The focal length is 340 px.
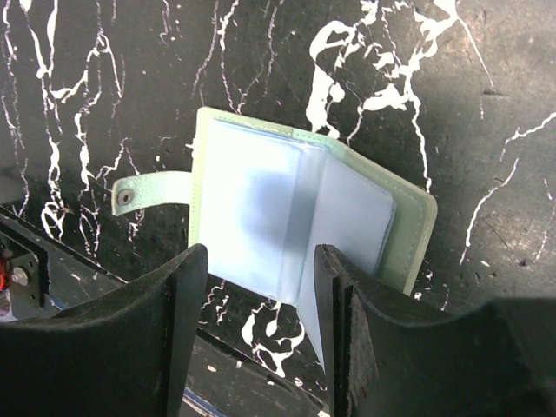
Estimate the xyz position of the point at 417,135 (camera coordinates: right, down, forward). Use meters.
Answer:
(0.064, -0.035, 0.156)

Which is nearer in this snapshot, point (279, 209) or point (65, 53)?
point (279, 209)

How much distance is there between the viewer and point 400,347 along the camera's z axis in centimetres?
5.3

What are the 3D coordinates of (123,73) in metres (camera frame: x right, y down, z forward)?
(-0.098, -0.087, 0.214)

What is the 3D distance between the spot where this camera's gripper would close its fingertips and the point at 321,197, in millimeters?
44

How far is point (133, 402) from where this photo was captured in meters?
0.071

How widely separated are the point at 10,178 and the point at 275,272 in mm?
264

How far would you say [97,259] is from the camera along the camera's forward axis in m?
0.281

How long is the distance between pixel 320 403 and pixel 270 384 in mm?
37

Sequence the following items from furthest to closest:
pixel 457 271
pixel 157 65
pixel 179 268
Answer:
1. pixel 157 65
2. pixel 457 271
3. pixel 179 268

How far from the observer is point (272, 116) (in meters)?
0.182

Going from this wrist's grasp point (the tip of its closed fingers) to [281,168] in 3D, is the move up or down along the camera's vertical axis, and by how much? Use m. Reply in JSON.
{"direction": "up", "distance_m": 0.039}

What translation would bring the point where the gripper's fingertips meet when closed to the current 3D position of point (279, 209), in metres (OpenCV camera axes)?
(0.008, -0.018, 0.034)

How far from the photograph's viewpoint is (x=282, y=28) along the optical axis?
16.6cm

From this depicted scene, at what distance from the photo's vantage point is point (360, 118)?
0.537ft

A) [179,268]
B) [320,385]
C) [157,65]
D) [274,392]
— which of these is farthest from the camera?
[274,392]

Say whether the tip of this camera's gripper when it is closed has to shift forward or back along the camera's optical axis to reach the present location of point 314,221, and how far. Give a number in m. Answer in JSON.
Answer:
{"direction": "forward", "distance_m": 0.028}

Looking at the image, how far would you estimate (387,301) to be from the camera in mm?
82

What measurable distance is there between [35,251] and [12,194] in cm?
5.5

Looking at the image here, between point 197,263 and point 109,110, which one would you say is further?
point 109,110

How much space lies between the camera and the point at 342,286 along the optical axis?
0.311 ft

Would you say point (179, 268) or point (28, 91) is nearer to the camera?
point (179, 268)

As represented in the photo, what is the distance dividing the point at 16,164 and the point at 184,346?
27.9cm

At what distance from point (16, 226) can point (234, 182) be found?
26.0 cm

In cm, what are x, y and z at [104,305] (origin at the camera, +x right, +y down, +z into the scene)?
(-4.1, 2.2, 7.9)

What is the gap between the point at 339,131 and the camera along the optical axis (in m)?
0.170

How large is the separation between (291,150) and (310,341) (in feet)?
0.397
